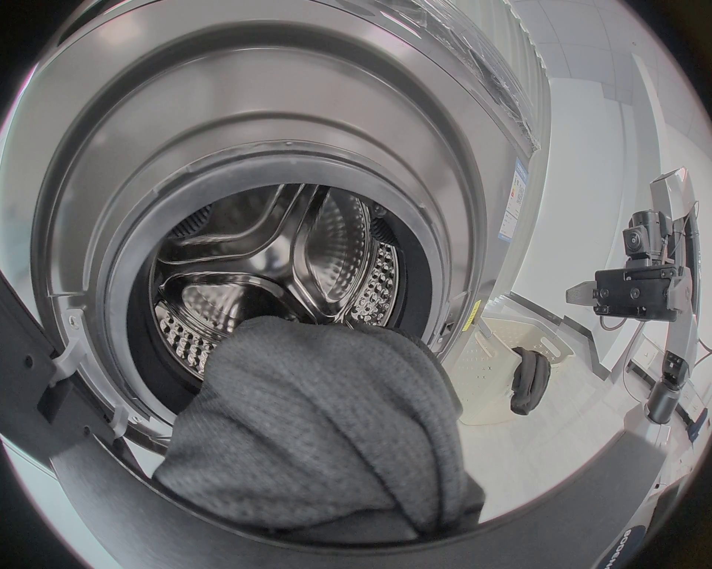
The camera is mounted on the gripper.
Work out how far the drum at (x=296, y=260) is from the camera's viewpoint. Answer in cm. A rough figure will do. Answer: Somewhere near 39 centimeters.
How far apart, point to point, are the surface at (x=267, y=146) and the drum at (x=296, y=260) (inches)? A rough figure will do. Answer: Estimated: 13 inches.
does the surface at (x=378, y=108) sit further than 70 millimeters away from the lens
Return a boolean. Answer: True
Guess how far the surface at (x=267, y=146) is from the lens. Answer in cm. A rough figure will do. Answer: It's about 8 centimeters away.
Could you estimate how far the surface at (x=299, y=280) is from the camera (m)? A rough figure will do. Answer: 0.42 meters, roughly.
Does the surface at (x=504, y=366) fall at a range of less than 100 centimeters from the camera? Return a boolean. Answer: True
